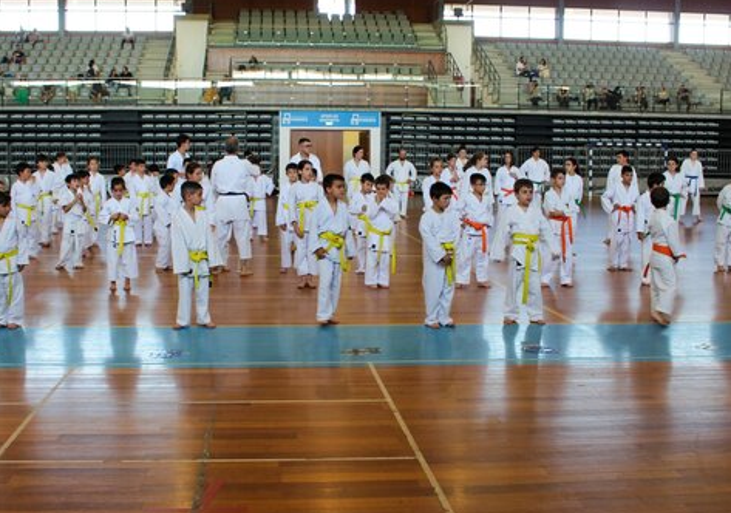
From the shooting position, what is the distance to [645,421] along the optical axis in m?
6.60

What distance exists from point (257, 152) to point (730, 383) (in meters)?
20.0

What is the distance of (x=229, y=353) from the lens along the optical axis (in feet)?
28.1

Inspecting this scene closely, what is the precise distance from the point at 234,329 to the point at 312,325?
0.83 m

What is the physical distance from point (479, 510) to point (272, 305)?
634 centimetres

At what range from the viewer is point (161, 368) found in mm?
7941

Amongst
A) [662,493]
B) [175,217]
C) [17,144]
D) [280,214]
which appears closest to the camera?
[662,493]

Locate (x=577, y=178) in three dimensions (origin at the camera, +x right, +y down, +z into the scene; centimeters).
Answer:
(332, -123, 1490)

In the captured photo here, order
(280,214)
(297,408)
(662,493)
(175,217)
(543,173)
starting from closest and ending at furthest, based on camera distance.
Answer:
(662,493)
(297,408)
(175,217)
(280,214)
(543,173)

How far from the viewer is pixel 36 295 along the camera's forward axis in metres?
11.5

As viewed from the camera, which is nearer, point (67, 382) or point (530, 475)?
point (530, 475)

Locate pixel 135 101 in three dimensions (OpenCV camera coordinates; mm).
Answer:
(-6266, -4227, 25475)

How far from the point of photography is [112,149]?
25945 millimetres

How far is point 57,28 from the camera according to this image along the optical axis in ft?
109

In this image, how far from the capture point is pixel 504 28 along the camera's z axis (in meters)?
34.7

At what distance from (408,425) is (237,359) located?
2.40m

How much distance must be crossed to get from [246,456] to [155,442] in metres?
0.66

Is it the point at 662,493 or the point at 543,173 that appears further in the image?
the point at 543,173

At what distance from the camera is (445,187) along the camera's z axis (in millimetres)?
9366

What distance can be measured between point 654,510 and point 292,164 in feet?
32.3

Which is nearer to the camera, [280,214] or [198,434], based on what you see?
[198,434]

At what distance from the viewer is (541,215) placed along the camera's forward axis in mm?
10202

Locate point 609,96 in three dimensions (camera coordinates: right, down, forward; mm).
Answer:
(7098, -4653, 27602)
